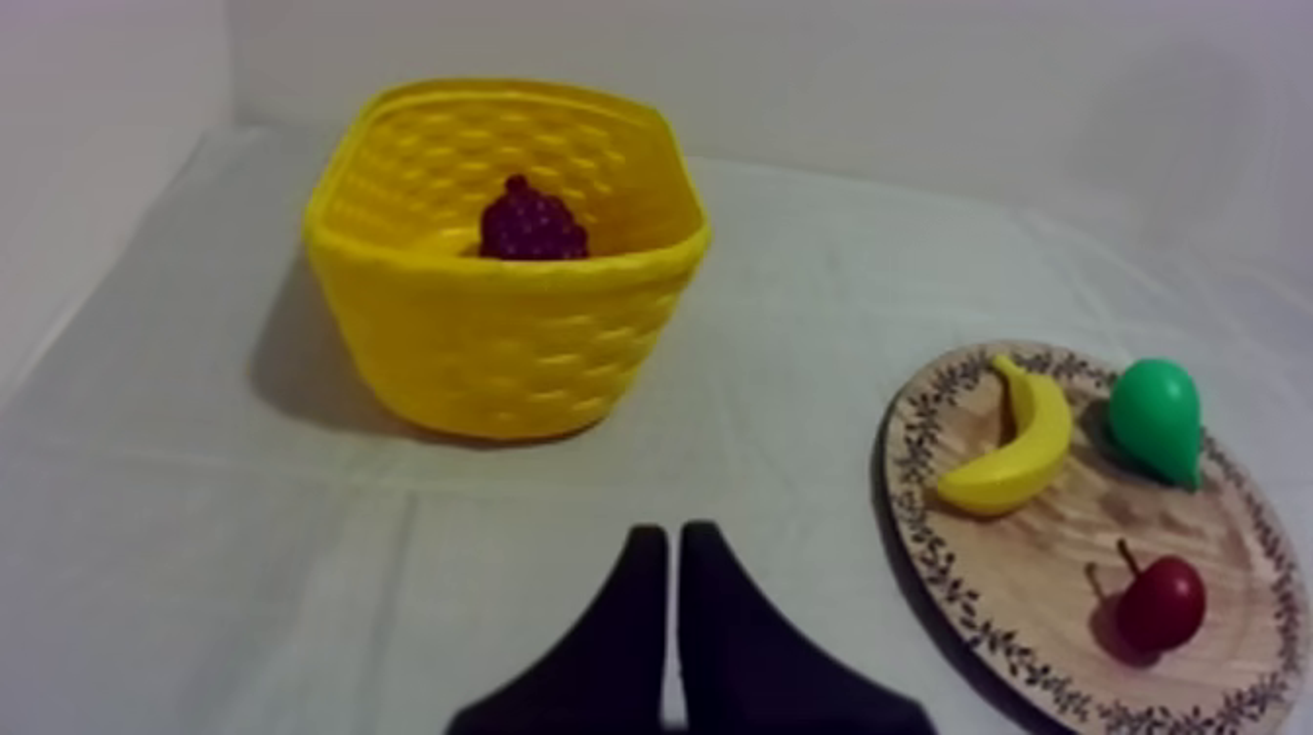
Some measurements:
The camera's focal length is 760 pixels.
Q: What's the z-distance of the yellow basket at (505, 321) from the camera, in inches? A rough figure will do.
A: Looks like 12 in.
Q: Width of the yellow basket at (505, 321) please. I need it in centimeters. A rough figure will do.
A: The yellow basket at (505, 321): about 18 cm.
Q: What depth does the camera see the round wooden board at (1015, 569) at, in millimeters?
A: Looks like 358 mm.
